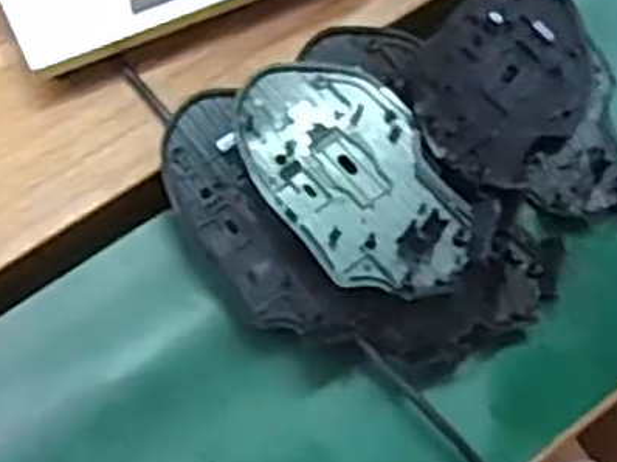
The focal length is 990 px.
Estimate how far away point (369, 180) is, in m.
0.402
